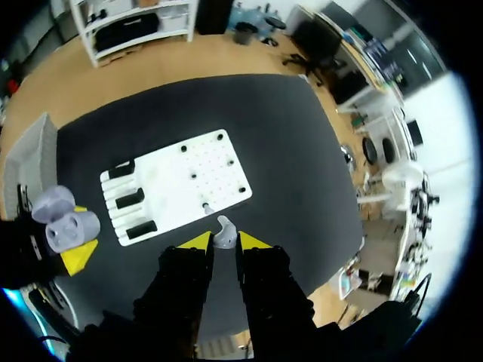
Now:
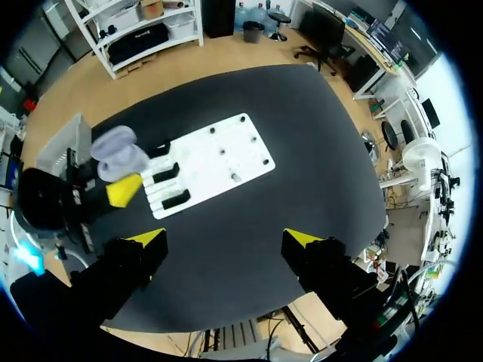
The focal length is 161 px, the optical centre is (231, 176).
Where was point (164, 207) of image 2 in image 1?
[129, 237]
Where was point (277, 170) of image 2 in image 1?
[253, 198]
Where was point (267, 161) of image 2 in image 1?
[244, 188]
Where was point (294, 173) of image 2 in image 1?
[272, 202]
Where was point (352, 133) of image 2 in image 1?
[337, 158]
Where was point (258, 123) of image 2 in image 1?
[237, 143]
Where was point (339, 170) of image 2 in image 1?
[319, 198]
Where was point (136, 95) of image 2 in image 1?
[115, 87]
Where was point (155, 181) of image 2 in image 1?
[118, 206]
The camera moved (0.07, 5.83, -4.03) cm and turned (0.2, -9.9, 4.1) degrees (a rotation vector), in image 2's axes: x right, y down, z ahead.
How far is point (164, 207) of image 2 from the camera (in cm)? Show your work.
Match in image 1: (129, 237)
Lens distortion: too large to triangulate
Estimated depth: about 30.2 cm
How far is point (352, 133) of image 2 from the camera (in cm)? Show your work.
Match in image 1: (337, 158)
Lens distortion: too large to triangulate
Estimated depth: about 40.5 cm
